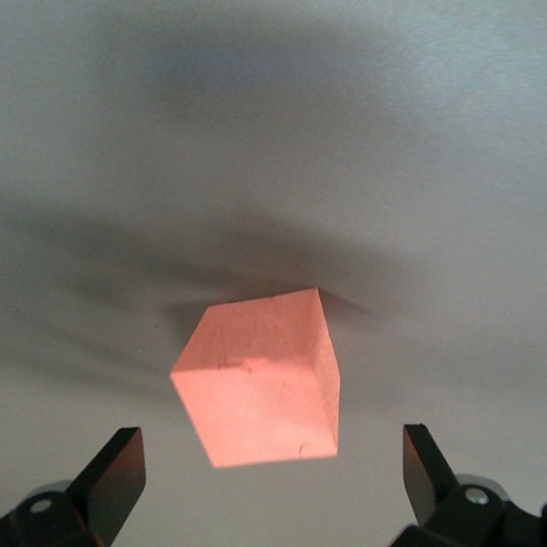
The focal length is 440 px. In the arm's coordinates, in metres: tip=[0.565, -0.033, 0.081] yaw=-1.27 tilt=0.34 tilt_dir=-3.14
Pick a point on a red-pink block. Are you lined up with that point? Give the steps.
Red-pink block: pixel (256, 369)
Going straight down, the gripper lands at: (284, 386)
Offset right in the image ≈ -0.011 m
Offset up in the image ≈ 0.008 m
Image right, in the arm's axes = (cos(yaw), sin(yaw)) = (cos(-1.27), sin(-1.27)) = (0.296, -0.955)
Image up, in the arm's axes = (-sin(yaw), cos(yaw)) = (0.955, 0.296)
Move = offset right × image right + offset up × image up = -0.011 × (0.296, -0.955) + 0.008 × (0.955, 0.296) = (0.004, 0.013) m
Goal = tip + move = (0.565, -0.033) + (0.004, 0.013) = (0.569, -0.020) m
Length of the move = √(0.004² + 0.013²) = 0.014 m
Lined up (within 0.02 m)? 0.014 < 0.02, so yes
